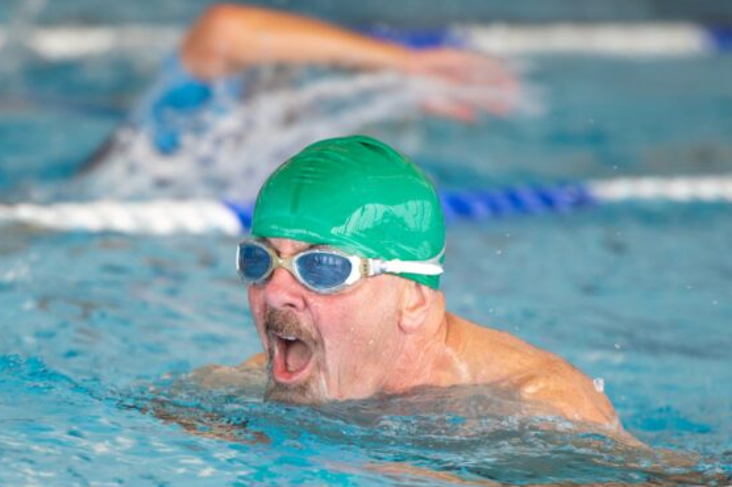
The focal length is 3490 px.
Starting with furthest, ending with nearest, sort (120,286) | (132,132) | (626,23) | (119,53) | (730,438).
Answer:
(626,23)
(119,53)
(132,132)
(120,286)
(730,438)

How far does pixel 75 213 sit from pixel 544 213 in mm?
1976

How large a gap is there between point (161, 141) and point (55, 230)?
1.22 m

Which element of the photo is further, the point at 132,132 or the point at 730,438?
the point at 132,132

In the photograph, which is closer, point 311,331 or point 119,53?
point 311,331

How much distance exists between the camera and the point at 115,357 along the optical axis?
7611mm

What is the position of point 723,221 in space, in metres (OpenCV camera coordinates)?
(1.17, -0.07, 11.36)

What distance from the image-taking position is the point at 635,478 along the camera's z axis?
592 centimetres

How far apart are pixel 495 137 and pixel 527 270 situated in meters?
3.38

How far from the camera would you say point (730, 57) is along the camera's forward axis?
1721cm

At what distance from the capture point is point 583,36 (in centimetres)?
1734

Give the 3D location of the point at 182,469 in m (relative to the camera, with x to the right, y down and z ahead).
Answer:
(-0.30, 0.37, 5.76)

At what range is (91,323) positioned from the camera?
8.05m

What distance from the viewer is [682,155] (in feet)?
43.8

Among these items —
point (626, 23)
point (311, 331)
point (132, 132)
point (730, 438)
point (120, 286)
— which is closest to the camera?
point (311, 331)

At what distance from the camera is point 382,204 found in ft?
19.8

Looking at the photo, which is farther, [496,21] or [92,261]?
[496,21]

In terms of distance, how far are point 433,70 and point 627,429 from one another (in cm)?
271

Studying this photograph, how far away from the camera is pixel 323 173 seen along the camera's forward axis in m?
5.99

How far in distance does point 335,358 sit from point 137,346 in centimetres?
191

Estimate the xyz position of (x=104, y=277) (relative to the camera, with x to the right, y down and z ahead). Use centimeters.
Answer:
(-66, 9, 887)

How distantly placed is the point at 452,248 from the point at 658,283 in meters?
0.69

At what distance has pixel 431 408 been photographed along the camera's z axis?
6.21 meters
